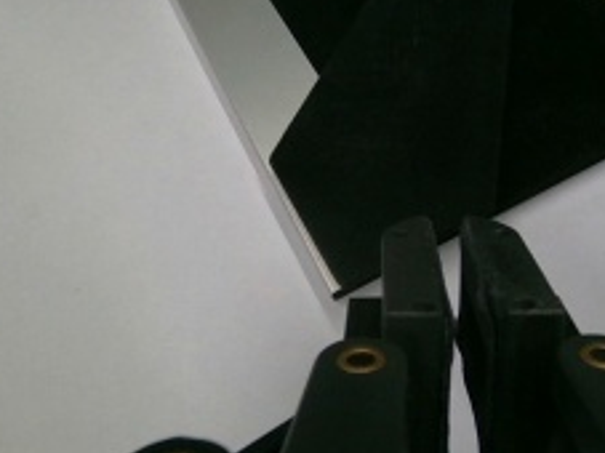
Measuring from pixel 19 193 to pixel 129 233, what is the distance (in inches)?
1.58

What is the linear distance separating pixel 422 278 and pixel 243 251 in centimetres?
9.4

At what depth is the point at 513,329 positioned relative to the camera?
0.232 ft

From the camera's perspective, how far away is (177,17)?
0.722ft

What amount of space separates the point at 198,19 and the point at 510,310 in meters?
0.179

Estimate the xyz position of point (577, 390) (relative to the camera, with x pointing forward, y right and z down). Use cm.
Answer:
(6.0, 3.0, 1.8)

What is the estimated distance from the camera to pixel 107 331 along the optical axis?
16.6 centimetres

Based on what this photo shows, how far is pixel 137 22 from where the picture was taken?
0.728 ft

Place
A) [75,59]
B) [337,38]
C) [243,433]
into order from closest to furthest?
[243,433]
[337,38]
[75,59]

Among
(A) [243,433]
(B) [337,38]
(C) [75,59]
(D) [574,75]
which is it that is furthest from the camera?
(C) [75,59]

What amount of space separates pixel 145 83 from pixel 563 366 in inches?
6.97

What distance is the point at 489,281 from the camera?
7.9cm

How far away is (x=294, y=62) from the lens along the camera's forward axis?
0.653ft

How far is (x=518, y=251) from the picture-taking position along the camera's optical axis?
0.086 meters

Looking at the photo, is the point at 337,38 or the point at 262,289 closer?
the point at 262,289

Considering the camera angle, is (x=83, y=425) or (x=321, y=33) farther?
(x=321, y=33)

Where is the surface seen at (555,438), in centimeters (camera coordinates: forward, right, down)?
(7.0, 3.3, 2.7)

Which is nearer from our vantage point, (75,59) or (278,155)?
(278,155)

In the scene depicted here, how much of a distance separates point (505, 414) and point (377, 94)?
12.8 cm

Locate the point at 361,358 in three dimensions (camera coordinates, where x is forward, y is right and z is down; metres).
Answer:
(0.071, 0.007, 0.016)

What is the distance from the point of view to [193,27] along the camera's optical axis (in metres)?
0.215

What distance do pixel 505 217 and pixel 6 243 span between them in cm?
14.6

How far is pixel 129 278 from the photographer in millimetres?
173
